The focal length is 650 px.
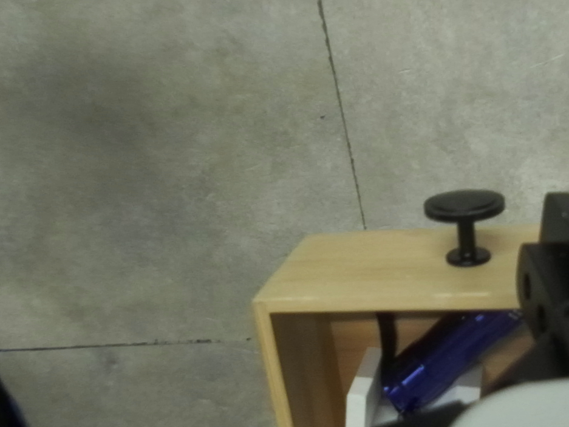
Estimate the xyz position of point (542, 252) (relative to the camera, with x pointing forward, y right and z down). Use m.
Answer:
(0.139, 0.057, 0.009)

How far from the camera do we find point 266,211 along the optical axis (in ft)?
1.34

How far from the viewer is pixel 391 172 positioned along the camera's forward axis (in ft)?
1.21

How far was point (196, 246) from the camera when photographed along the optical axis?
1.436ft

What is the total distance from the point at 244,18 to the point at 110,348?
272mm

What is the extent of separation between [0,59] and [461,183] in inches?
11.30

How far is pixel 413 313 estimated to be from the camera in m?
0.30

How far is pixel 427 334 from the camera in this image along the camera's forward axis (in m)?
0.29

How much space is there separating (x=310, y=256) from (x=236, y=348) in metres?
0.20

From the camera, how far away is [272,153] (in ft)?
1.28

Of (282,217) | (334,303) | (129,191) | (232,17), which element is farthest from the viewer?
(129,191)

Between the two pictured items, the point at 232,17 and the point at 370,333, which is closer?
the point at 370,333

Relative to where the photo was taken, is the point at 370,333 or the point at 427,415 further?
the point at 370,333

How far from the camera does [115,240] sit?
1.509 ft

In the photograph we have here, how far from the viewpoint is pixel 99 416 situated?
1.780ft

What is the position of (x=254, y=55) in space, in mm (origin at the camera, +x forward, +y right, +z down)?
(368, -15, -86)

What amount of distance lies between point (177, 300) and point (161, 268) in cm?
2.6

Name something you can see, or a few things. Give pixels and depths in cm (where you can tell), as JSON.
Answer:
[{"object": "white letter", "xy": [358, 423]}, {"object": "black knob", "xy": [466, 206], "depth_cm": 23.4}]
